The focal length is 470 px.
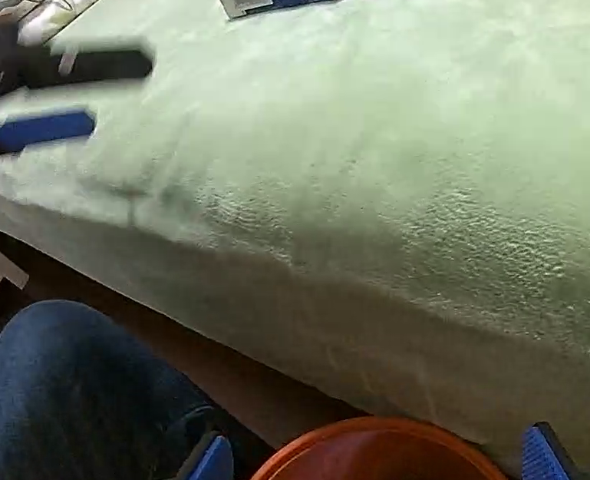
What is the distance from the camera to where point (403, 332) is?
0.201 metres

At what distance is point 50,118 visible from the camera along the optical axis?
0.229m

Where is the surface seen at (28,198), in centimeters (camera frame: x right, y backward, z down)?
(-26.9, -42.0, -5.1)

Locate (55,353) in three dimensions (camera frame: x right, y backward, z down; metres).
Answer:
(-0.168, -0.290, 0.070)

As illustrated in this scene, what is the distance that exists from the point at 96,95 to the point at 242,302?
0.732 ft

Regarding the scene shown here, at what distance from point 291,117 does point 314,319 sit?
107 mm

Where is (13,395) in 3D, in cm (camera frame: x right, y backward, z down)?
(-19.1, -26.0, 9.1)

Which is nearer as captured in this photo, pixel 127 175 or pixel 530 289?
pixel 530 289

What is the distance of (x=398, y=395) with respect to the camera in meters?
0.282

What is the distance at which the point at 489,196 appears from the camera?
136 mm

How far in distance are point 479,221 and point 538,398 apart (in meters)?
0.095

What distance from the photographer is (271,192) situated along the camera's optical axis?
0.642 ft

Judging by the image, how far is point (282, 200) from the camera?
19.2 cm

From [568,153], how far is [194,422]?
12.82 inches

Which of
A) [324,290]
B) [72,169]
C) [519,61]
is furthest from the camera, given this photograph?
[72,169]

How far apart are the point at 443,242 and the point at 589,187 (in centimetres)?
5.1

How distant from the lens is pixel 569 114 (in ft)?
0.439

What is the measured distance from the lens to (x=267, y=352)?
381 mm

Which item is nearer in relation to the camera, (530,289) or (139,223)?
(530,289)

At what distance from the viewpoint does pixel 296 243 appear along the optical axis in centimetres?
19.7

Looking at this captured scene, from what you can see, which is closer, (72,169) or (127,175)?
(127,175)

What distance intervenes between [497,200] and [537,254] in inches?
0.81

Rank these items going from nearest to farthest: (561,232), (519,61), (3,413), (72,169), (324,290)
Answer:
(561,232) → (519,61) → (324,290) → (3,413) → (72,169)
